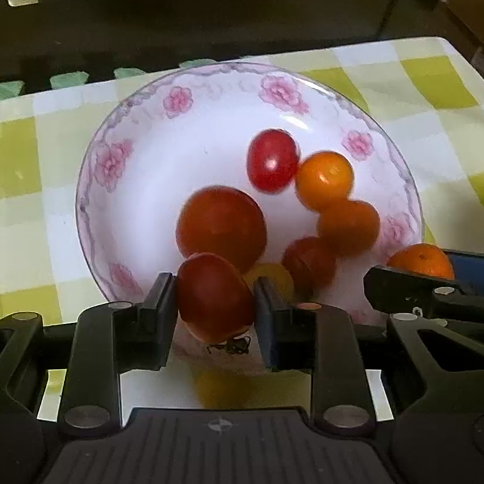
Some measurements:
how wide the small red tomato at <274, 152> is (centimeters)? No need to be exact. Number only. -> 3
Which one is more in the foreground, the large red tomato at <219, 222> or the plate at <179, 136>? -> large red tomato
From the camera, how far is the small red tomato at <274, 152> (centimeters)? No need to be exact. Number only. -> 24
